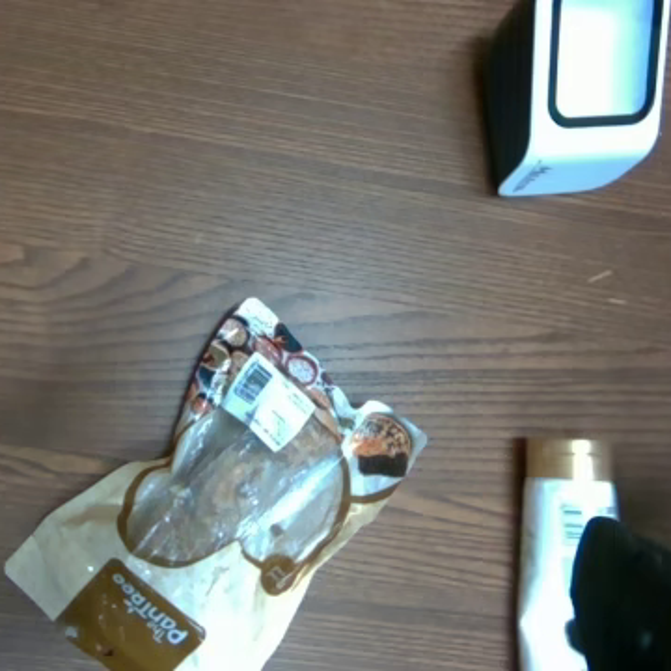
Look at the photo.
In the gripper's forward direction, the gap from the tips to the snack bag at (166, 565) measures 7.1 inches.
To center the snack bag on the tool axis, the gripper moves 1.8 inches to the left and 7.7 inches down.
The side offset from the fingertips to the white box scanner works out to 7.8 inches to the right.
Compared with the jaws, the tube is off to the right.
The gripper's remaining advance to be level with the tube is 8.7 inches.
In the pointing direction, the distance still to close between the jaws and the white box scanner is 12.9 inches.
